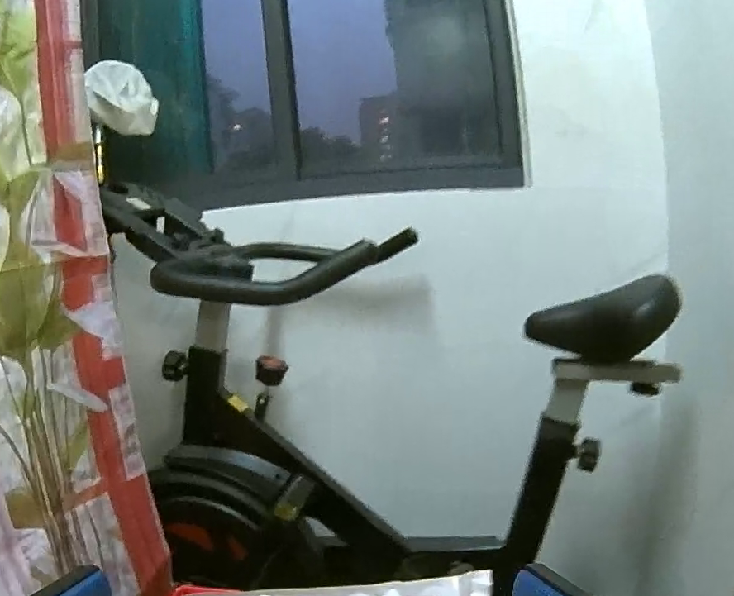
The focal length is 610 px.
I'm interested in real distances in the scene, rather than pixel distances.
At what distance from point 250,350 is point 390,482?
1.360 feet

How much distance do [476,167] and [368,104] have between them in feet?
0.922

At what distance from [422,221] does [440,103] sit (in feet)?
0.992

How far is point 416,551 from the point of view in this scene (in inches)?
38.64

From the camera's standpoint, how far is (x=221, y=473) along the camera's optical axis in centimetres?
101.5

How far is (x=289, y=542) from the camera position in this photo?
1.005m

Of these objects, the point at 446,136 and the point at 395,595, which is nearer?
the point at 395,595

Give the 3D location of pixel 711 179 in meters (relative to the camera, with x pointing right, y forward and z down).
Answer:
(0.531, 0.842, -0.207)

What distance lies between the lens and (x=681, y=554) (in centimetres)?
92.0

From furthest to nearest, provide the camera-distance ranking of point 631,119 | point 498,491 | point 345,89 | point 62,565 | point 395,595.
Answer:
point 345,89 > point 498,491 > point 631,119 > point 62,565 > point 395,595

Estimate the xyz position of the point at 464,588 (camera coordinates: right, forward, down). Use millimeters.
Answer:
(87, 474, 240)

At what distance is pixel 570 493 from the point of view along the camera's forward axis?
1213 millimetres

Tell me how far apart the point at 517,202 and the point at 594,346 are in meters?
0.408

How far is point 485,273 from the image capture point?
3.899ft

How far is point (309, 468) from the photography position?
1.011 m

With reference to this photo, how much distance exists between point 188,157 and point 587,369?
1069 mm

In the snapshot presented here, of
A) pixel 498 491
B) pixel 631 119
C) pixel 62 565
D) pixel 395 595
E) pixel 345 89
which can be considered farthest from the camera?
pixel 345 89

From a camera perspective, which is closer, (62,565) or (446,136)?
(62,565)

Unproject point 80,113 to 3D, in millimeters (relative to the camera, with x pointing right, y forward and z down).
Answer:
(-410, 820, -291)

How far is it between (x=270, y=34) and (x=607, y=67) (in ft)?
2.446

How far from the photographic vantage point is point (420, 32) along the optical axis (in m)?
1.294

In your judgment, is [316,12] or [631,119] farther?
[316,12]

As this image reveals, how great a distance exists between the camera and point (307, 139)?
1.377 meters
